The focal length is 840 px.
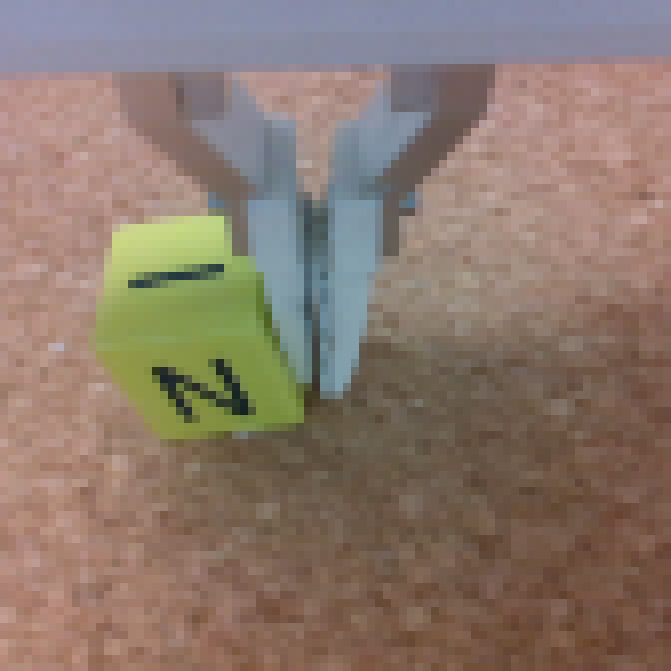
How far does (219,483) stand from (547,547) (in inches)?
2.67

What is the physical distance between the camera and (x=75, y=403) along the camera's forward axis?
0.651 feet

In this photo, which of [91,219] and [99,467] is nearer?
[99,467]

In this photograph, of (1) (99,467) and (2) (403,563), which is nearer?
(2) (403,563)

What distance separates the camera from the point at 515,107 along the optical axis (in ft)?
0.749

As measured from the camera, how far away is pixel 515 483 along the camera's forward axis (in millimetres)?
164

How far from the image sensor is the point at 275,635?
0.513 feet

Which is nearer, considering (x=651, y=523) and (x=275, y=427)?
(x=651, y=523)

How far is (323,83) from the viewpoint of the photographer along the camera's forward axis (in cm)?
25.3

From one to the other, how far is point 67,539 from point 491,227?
0.119 meters

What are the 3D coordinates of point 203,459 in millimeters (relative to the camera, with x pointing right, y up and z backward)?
(-30, -27, -182)

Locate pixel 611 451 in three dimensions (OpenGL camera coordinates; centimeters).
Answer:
(5.2, -2.2, -16.4)

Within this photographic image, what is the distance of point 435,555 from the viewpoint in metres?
0.159

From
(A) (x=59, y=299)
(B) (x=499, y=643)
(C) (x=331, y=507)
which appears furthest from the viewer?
(A) (x=59, y=299)

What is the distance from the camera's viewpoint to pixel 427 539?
6.34 inches

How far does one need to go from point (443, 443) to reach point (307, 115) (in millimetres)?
117

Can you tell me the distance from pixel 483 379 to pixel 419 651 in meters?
0.058

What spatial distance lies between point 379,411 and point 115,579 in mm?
63

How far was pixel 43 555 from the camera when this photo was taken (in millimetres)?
176

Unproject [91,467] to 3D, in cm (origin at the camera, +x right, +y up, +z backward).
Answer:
(-5.5, -2.9, -18.6)

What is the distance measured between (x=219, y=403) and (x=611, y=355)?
0.082m

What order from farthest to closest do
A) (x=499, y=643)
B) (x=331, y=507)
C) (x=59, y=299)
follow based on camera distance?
(x=59, y=299) → (x=331, y=507) → (x=499, y=643)

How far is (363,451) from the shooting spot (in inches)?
6.89
